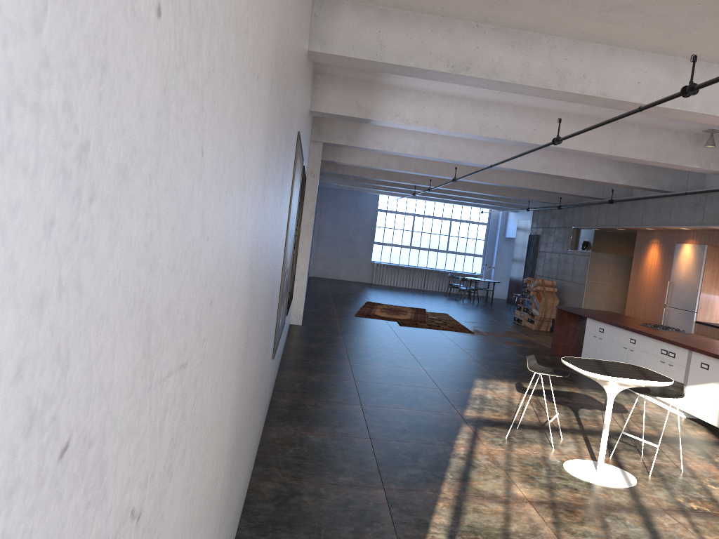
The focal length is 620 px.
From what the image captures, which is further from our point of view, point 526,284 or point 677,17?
point 526,284

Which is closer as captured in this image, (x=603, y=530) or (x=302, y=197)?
(x=603, y=530)

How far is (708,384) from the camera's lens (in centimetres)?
758

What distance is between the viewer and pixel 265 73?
231cm

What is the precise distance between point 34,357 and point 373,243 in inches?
961

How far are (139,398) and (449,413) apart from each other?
6.13 m

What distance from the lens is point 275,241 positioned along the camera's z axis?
4.19 metres

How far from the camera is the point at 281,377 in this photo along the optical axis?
7582 millimetres

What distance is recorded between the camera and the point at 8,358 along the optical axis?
0.53 m

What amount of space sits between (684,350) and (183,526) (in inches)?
310

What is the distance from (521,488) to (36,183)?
16.1ft

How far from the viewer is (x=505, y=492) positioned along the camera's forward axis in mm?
4800

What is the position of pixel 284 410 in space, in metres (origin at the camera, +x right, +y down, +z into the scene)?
(-1.01, 1.27, 6.23)

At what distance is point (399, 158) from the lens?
1459cm

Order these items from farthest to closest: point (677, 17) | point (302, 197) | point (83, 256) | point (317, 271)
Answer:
point (317, 271)
point (302, 197)
point (677, 17)
point (83, 256)

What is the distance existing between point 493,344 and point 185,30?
11.8m

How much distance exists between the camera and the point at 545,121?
9.04m

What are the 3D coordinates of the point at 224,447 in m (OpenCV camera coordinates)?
(-0.63, 0.64, 2.41)

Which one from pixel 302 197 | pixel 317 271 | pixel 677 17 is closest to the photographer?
pixel 677 17

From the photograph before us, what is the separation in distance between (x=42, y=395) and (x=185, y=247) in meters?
0.64

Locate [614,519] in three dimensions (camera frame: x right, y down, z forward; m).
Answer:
(1.67, 1.73, 4.54)

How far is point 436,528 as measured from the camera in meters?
4.04

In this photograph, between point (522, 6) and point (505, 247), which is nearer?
point (522, 6)
